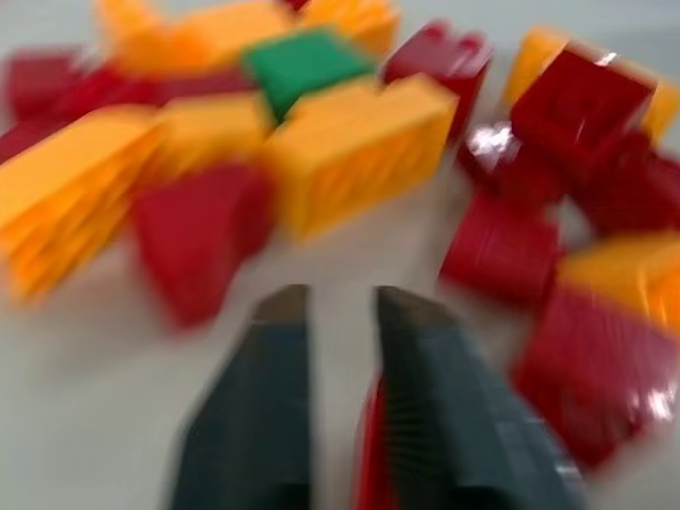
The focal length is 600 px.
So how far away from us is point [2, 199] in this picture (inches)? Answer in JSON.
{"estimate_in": 5.6}

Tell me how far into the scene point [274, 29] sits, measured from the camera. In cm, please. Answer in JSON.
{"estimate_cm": 21.8}

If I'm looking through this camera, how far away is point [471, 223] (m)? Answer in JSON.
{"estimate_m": 0.179}

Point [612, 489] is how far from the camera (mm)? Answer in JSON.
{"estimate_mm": 130}

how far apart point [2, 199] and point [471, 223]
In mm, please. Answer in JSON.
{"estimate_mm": 127}

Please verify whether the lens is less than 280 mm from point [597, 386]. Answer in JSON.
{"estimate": true}

